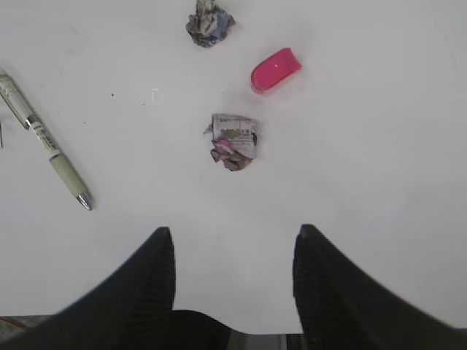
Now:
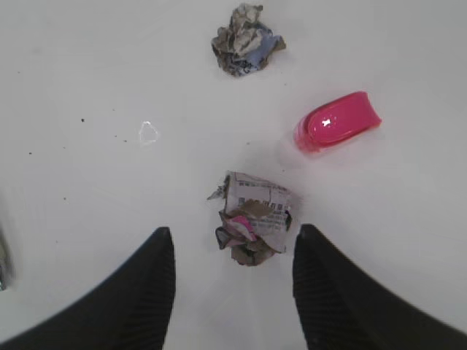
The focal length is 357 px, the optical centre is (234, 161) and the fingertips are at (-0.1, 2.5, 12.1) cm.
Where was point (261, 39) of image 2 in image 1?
[217, 22]
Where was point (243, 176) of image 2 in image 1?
[222, 115]
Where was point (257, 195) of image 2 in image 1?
[231, 126]
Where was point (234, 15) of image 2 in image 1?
[198, 4]
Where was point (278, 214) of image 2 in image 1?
[247, 135]
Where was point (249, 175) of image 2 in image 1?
[226, 114]
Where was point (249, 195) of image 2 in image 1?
[226, 126]
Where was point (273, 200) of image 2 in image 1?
[242, 128]
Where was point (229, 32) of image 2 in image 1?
[196, 18]
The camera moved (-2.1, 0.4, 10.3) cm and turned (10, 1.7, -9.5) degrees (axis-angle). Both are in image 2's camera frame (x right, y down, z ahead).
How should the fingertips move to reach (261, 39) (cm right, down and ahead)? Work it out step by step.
Same point in image 1: (217, 22)
Lens distortion: small
Without the rotation = (217, 22) rotated by (-10, -1.7, 9.5) degrees = (225, 88)
Parallax in y = 88 − 39 = 49 px
Pixels from centre = 88 − 161 = -73 px
Depth = (focal length × move down − pixels from centre × move ahead) ÷ parallax = (357 × 0.4 − (-73) × 10.3) ÷ 49 = (142.8 − (-751.9)) ÷ 49 = 894.7 ÷ 49 = 18.3 cm
Right of the camera = (x − centre x) × depth ÷ focal length = (261 − 234) × 18.3 ÷ 357 = 1.4 cm
Down from the camera = (y − centre y) × depth ÷ focal length = (39 − 161) × 18.3 ÷ 357 = -6.3 cm
From the fingertips = (right, down, depth) − fingertips = (1.4, -6.3, 18.3) − (-0.1, 2.5, 12.1) = (1.5, -8.8, 6.2) cm
Between the fingers? no
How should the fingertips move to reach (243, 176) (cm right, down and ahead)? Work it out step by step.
Same point in image 1: (222, 115)
Lens distortion: small
Without the rotation = (222, 115) rotated by (-10, -1.7, 9.5) degrees = (214, 175)
Parallax in x = 214 − 243 = -29 px
Pixels from centre = 214 − 234 = -20 px
Depth = (focal length × move right − pixels from centre × move ahead) ÷ parallax = (357 × (-2.1) − (-20) × 10.3) ÷ (-29) = (-749.7 − (-206)) ÷ (-29) = -543.7 ÷ (-29) = 18.7 cm
Right of the camera = (x − centre x) × depth ÷ focal length = (243 − 234) × 18.7 ÷ 357 = 0.5 cm
Down from the camera = (y − centre y) × depth ÷ focal length = (176 − 161) × 18.7 ÷ 357 = 0.8 cm
From the fingertips = (right, down, depth) − fingertips = (0.5, 0.8, 18.7) − (-0.1, 2.5, 12.1) = (0.6, -1.7, 6.6) cm
Between the fingers? no
